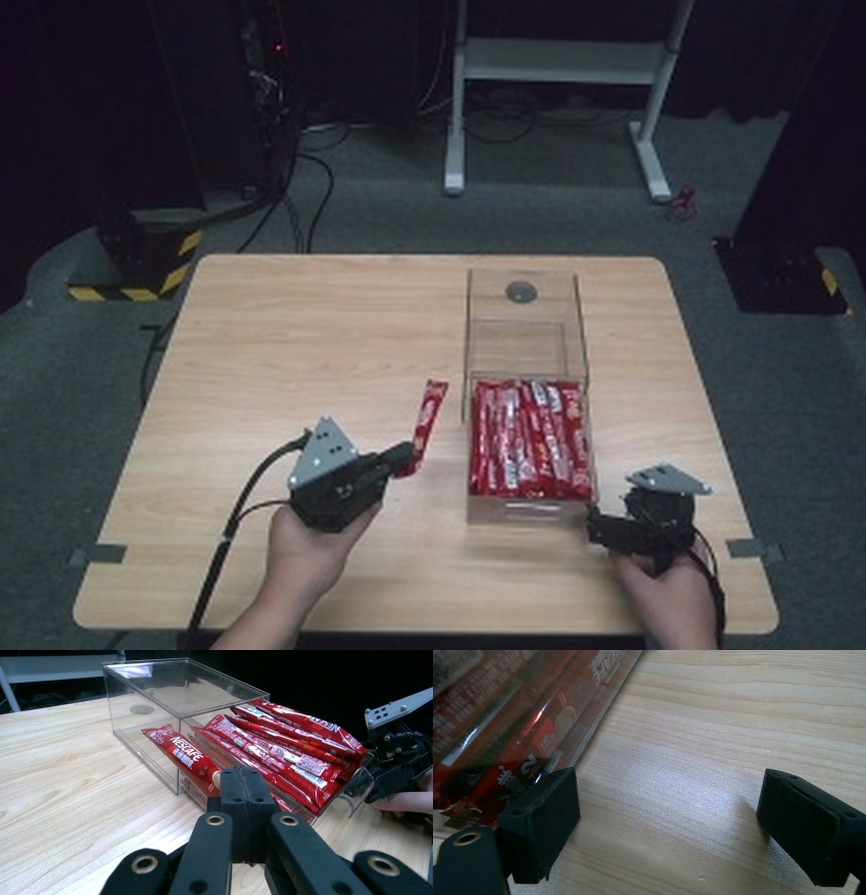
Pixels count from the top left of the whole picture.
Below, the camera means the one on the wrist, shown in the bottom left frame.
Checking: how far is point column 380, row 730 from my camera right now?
About 26.1 cm from the camera.
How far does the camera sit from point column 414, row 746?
25.4 cm.
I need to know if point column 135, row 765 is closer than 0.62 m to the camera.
Yep.
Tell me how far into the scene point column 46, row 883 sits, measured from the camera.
It's roughly 18.6 cm from the lens.
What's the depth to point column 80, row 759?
Depth: 31.1 cm.
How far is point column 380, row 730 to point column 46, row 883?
Around 37.5 cm, point to point.
